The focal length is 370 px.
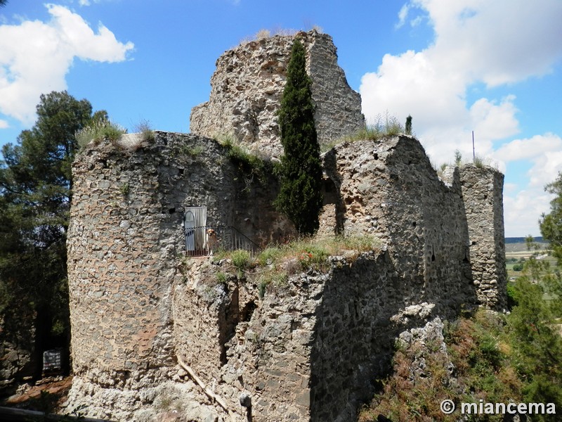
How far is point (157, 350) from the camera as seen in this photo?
932 cm

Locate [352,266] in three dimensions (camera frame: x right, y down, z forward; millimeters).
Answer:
(1570, 1230, 8258)

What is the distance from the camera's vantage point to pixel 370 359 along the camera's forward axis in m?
8.80

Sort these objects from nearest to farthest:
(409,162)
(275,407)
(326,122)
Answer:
(275,407) < (409,162) < (326,122)

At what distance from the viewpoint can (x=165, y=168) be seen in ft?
32.2

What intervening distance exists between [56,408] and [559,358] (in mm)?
13245

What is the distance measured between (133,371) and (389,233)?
7372 millimetres

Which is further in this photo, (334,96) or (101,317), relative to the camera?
(334,96)

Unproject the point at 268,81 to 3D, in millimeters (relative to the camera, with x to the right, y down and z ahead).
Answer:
(-480, -4759, 13844)

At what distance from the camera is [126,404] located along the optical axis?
907 cm

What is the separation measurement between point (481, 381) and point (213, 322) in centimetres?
704

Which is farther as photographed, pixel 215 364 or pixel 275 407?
pixel 215 364

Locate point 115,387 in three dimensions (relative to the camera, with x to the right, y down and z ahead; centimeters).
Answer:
(-411, 438, 930)

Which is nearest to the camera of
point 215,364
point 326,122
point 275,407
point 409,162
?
point 275,407

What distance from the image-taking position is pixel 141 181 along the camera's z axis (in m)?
9.55

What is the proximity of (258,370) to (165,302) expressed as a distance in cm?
341

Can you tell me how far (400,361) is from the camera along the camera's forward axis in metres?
9.12

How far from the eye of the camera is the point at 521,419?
9375 mm

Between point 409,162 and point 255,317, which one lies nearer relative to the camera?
point 255,317

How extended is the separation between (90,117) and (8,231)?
616 cm

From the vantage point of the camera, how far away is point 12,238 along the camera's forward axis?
50.1 feet

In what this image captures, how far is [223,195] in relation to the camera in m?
10.9

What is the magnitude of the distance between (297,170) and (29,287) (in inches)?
486
